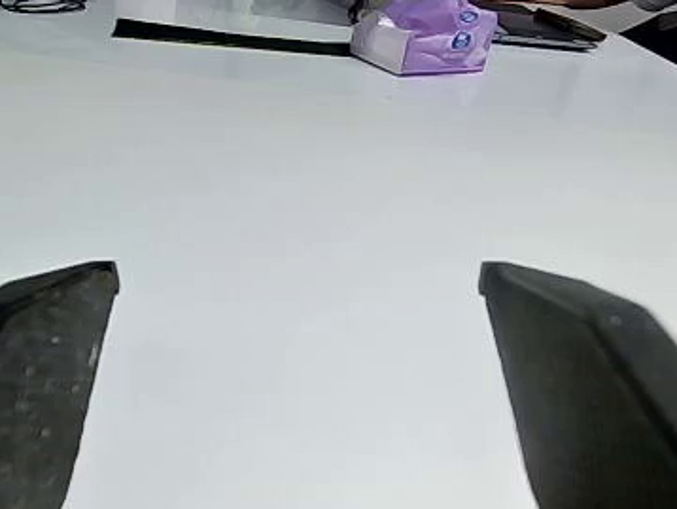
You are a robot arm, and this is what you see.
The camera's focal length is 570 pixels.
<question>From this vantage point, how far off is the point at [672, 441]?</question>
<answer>Close to 2.2 inches.</answer>
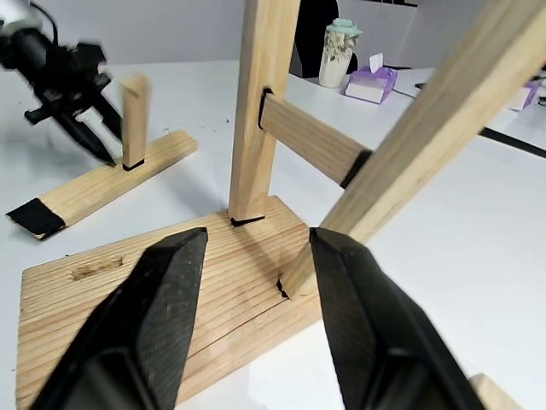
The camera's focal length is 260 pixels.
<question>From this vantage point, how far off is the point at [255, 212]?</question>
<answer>Close to 9.3 inches.</answer>
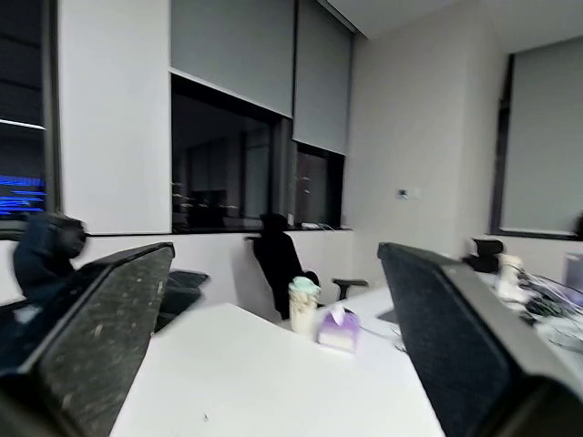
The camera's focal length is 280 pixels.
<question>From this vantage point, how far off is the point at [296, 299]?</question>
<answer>Close to 30.7 inches.</answer>
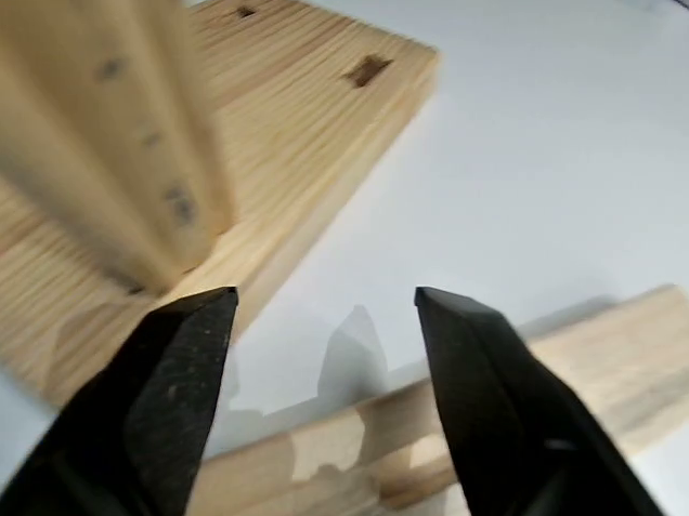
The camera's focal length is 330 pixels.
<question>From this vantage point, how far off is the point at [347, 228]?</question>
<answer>Close to 6.6 inches.</answer>
